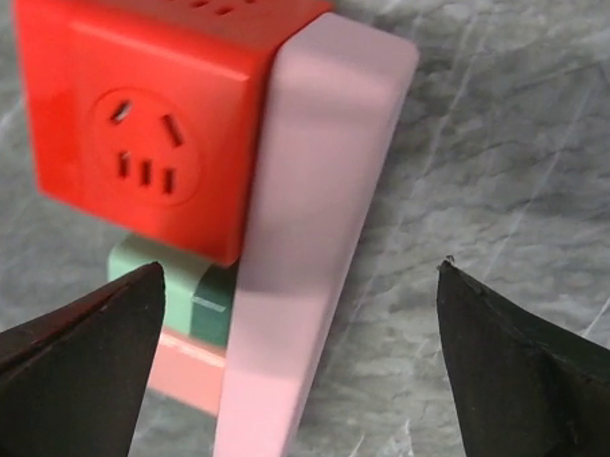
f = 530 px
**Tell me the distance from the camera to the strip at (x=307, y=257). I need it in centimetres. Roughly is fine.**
Approximately 14 cm

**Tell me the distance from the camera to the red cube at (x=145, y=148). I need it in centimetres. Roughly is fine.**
Approximately 12 cm

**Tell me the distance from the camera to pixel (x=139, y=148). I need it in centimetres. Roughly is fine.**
Approximately 12 cm

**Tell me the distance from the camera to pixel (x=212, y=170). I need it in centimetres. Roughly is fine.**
Approximately 12 cm

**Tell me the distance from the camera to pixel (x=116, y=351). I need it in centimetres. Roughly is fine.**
Approximately 12 cm

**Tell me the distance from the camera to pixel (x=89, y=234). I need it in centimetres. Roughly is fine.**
Approximately 24 cm

